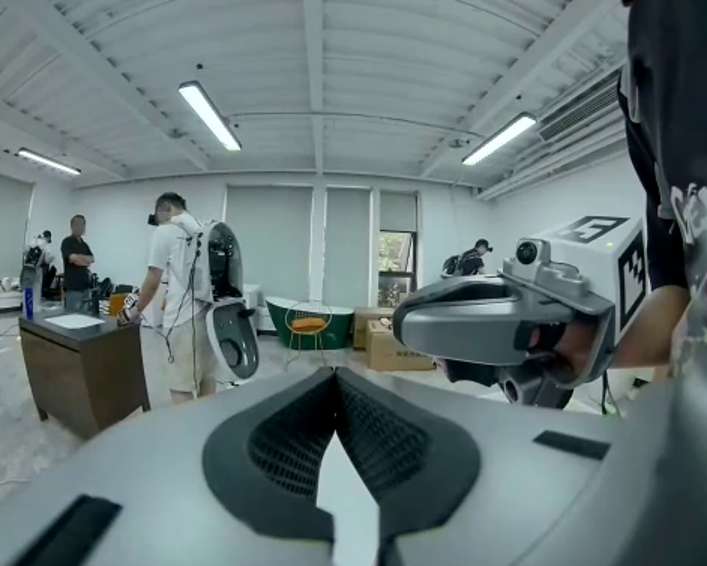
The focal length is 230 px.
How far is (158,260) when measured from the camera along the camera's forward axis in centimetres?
92.4

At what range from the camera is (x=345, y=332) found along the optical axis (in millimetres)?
3160

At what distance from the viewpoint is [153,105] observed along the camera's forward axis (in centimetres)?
146.3

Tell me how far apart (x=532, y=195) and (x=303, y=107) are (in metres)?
3.508

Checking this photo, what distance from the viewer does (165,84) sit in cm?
124.6

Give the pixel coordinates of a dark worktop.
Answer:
[80, 370]

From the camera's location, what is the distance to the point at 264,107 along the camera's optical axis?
189.5cm

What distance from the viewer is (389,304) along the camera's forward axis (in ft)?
13.012

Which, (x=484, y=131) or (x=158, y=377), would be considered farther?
(x=484, y=131)

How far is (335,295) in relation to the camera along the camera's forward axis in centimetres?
377.3

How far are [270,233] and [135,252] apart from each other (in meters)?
2.658

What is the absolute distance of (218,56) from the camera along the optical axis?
1112mm

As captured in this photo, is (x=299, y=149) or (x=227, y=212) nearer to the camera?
(x=299, y=149)

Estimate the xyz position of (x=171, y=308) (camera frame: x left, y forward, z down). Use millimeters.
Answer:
(934, 975, 160)

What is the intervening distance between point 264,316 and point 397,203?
9.553 feet

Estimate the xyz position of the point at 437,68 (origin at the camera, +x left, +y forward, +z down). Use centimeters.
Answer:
(-77.9, 139.6, -179.6)

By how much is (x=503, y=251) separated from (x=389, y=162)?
99.43 inches

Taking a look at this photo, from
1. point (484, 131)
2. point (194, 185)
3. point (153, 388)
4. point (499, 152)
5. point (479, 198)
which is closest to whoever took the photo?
point (153, 388)
